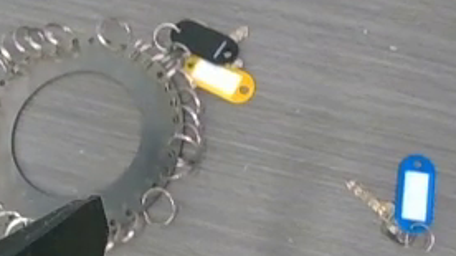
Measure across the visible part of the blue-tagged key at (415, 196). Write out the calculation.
Actual size ≈ 4.7 cm
Edge pixels: (412, 233), (419, 156)
Size in pixels = √((419 − 412)² + (233 − 156)²) = 77 px
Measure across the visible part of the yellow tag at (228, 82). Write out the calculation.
Actual size ≈ 4.7 cm
Edge pixels: (185, 68), (254, 91)
Size in pixels = √((254 − 185)² + (91 − 68)²) = 73 px
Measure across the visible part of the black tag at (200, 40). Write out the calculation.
Actual size ≈ 4.2 cm
Edge pixels: (179, 31), (236, 57)
Size in pixels = √((236 − 179)² + (57 − 31)²) = 63 px
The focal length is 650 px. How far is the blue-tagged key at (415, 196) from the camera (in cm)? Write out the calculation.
Distance = focal length × actual size / size in pixels = 650 × 4.7 / 77 = 39.7 cm
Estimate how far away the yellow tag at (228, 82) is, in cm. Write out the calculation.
Distance = focal length × actual size / size in pixels = 650 × 4.7 / 73 = 41.8 cm
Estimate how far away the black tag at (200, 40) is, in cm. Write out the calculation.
Distance = focal length × actual size / size in pixels = 650 × 4.2 / 63 = 43.3 cm
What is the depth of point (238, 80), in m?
0.415
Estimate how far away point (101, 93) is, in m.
0.421
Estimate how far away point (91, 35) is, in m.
0.432
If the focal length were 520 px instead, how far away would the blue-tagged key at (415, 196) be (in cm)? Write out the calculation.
Distance = focal length × actual size / size in pixels = 520 × 4.7 / 77 = 31.7 cm
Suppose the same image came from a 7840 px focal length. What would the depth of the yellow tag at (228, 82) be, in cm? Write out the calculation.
Distance = focal length × actual size / size in pixels = 7840 × 4.7 / 73 = 504.8 cm
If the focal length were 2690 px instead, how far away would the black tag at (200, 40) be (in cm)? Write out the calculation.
Distance = focal length × actual size / size in pixels = 2690 × 4.2 / 63 = 179.3 cm
